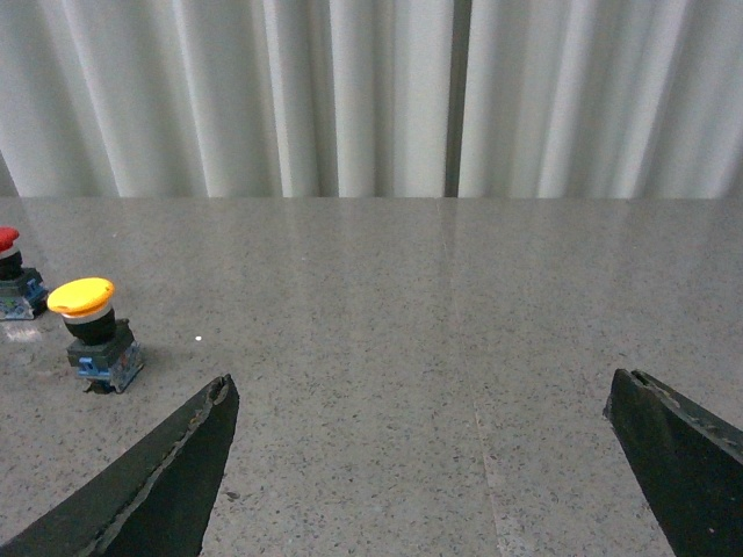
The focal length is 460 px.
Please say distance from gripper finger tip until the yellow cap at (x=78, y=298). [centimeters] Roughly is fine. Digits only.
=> 26
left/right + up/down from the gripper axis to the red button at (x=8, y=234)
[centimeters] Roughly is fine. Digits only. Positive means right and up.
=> -31, -8
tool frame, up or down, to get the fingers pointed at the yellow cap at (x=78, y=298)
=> down
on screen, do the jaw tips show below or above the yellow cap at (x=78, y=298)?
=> below
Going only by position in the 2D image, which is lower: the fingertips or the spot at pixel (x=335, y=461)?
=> the spot at pixel (x=335, y=461)
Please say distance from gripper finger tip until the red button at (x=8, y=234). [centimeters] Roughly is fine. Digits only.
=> 42
